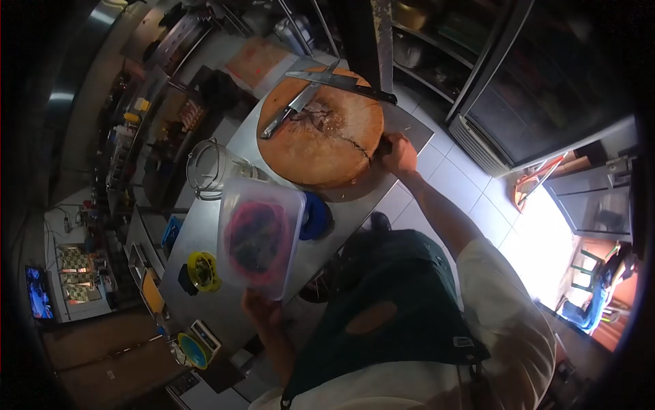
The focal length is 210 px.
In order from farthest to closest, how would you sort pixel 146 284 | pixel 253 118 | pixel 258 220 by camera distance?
pixel 146 284, pixel 253 118, pixel 258 220

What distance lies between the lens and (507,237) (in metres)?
1.162

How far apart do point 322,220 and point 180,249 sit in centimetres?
77.6

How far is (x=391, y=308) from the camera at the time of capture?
0.288 m

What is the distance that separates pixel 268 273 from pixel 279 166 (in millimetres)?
323

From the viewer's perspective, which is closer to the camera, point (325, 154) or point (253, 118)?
point (325, 154)

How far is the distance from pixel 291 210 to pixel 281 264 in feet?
0.359

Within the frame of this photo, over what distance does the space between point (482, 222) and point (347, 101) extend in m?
1.369

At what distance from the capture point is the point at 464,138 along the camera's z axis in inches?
44.89

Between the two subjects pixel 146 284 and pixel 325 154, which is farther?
pixel 146 284

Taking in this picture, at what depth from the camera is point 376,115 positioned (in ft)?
1.720

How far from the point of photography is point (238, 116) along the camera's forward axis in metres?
1.828

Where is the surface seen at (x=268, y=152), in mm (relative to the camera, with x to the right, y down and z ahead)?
(-177, -162, 604)

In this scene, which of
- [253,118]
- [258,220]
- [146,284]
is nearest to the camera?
[258,220]

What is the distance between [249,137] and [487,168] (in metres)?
1.504

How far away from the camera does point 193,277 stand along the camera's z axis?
758 millimetres

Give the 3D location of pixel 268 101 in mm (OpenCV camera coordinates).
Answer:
(-193, -349, 617)

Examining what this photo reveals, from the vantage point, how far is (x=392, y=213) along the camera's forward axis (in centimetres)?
142.8

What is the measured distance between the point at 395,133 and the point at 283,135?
328mm

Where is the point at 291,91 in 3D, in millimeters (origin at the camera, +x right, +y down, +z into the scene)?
(-113, -370, 597)

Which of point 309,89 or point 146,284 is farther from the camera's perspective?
point 146,284

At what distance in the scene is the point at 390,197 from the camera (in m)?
1.478

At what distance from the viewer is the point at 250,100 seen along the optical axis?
175.0cm
